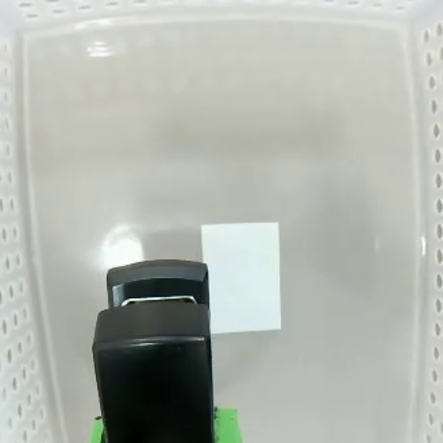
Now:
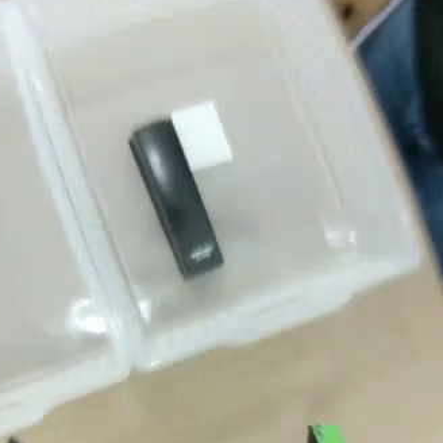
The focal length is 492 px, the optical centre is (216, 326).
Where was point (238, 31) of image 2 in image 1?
[364, 97]
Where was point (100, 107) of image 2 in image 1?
[82, 176]
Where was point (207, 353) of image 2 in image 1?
out of view
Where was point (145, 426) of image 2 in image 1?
out of view
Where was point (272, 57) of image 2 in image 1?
[405, 164]
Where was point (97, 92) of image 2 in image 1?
[84, 146]
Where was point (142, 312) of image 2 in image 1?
out of view
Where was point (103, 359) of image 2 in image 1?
out of view
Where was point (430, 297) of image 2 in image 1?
out of view
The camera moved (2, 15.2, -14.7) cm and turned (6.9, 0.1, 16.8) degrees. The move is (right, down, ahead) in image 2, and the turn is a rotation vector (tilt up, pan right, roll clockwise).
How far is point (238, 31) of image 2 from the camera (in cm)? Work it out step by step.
Same point in image 1: (364, 97)
Lens distortion: too large to triangulate
Depth by eye ≈ 36.1 cm
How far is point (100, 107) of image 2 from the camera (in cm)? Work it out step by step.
Same point in image 1: (82, 176)
Lens distortion: too large to triangulate
Depth by eye ≈ 35.4 cm
